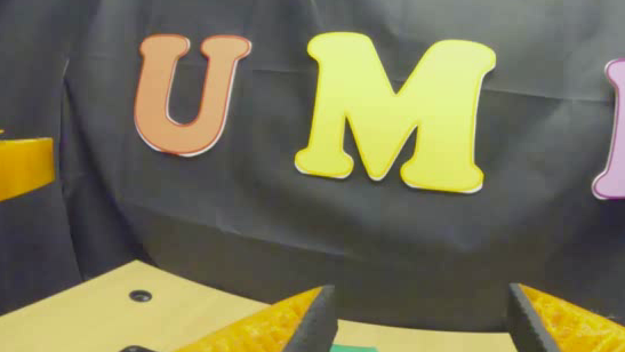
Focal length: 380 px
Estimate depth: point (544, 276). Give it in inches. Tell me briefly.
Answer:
The depth of point (544, 276) is 23.2 in.
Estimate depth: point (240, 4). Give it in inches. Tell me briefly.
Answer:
The depth of point (240, 4) is 28.1 in.
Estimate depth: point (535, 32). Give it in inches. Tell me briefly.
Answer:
The depth of point (535, 32) is 21.5 in.
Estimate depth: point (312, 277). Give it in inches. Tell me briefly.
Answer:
The depth of point (312, 277) is 28.5 in.
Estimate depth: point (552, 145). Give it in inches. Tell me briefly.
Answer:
The depth of point (552, 145) is 21.3 in.
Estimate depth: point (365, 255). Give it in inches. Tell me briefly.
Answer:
The depth of point (365, 255) is 26.7 in.
